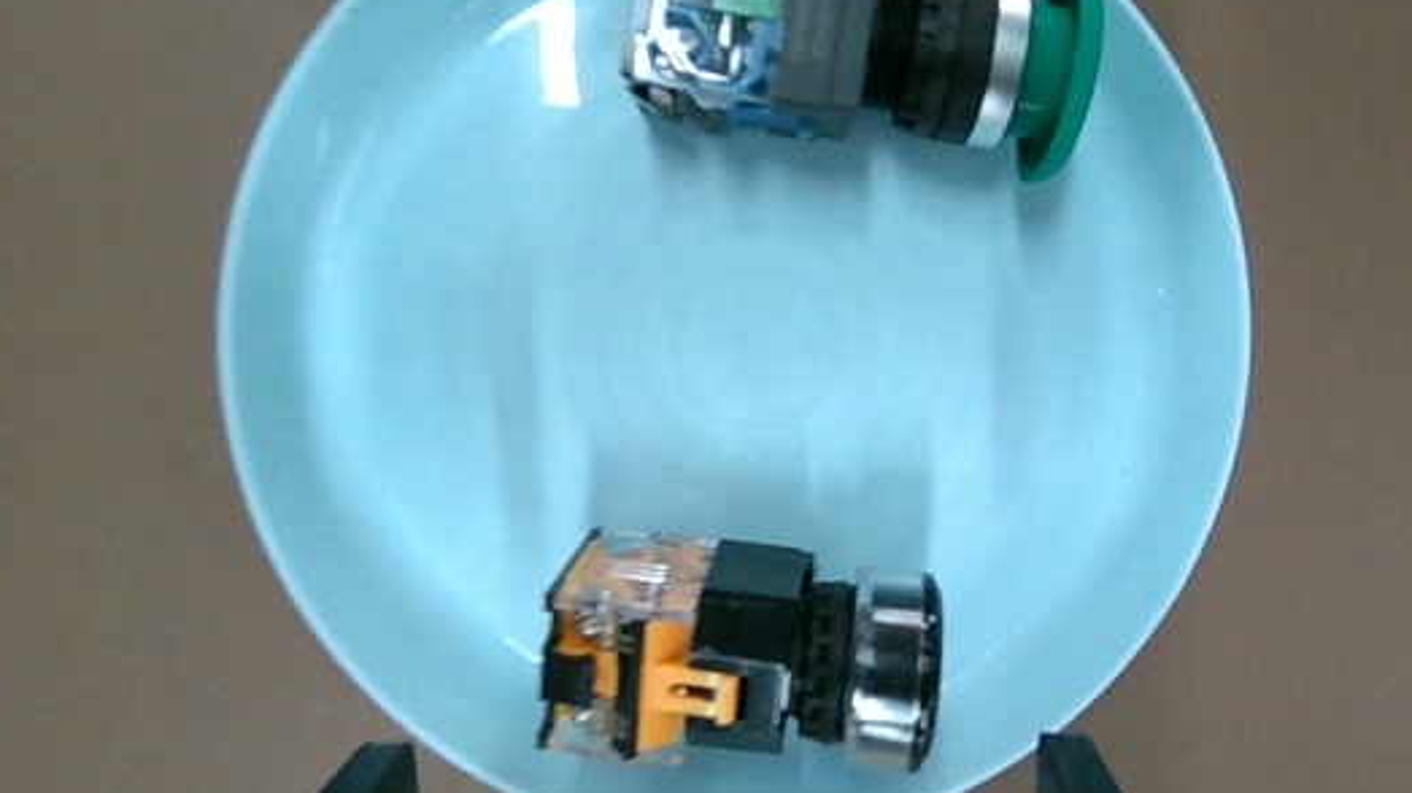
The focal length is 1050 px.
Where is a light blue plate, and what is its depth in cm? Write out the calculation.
Location: (530, 314)
Edge pixels: (220, 331), (1248, 331)
Apparent size = 1248 - 220 = 1028 px
Physical size ~ 18.3 cm
Distance = focal length * physical size / apparent size = 1050 * 18.3 / 1028 = 18.7 cm
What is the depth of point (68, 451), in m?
0.193
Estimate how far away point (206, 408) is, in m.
0.195
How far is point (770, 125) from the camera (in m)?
0.188
